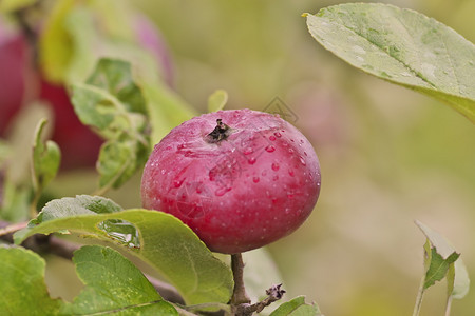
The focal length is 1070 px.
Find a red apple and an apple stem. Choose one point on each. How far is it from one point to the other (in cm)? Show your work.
Red apple: pixel (234, 179), depth ≈ 36.7 cm
Apple stem: pixel (239, 281), depth ≈ 39.3 cm
Offset in the image plane ≈ 3.8 cm
Depth offset = 39.3 − 36.7 = 2.6 cm
Straight-line distance = √(offset in the image plane² + depth offset²) = √(3.8² + 2.6²) = 4.6 cm
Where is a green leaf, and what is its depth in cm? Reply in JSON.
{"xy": [150, 248], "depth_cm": 39.6}
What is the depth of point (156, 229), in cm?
37.7
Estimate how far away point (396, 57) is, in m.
0.381
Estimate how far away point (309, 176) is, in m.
0.380
